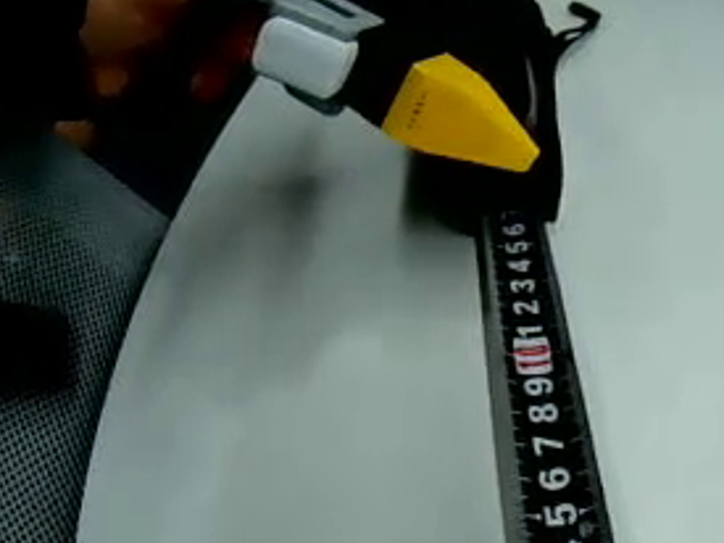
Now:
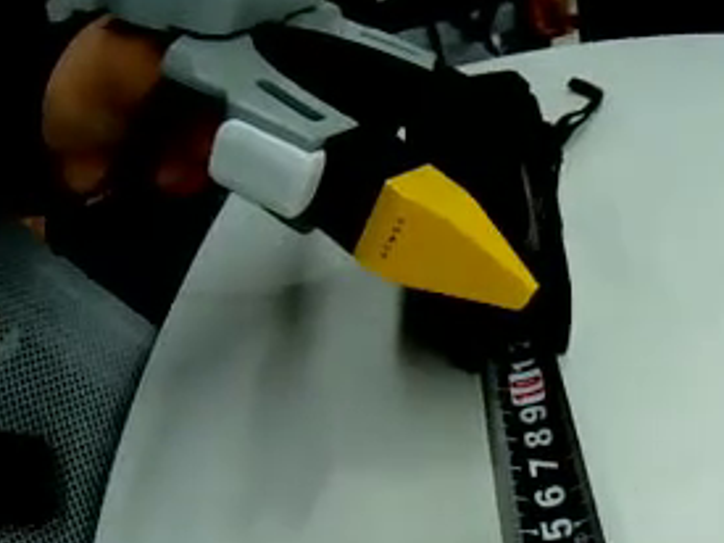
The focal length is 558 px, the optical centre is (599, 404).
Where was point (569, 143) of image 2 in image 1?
[566, 56]
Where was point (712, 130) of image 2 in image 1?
[703, 53]
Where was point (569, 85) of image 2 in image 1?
[569, 7]
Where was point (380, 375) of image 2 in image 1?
[385, 244]
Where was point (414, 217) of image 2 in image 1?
[435, 93]
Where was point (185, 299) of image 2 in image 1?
[197, 192]
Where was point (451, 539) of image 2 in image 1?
[443, 374]
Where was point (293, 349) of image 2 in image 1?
[303, 226]
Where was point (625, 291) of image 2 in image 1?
[612, 178]
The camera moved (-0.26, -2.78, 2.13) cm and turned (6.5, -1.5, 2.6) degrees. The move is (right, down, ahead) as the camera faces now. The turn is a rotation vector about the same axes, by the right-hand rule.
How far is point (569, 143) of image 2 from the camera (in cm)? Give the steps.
In image 1: (566, 56)
Lens distortion: too large to triangulate
Depth ≈ 31.2 cm
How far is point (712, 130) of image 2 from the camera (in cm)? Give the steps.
In image 1: (703, 53)
Lens distortion: too large to triangulate
Depth ≈ 31.0 cm
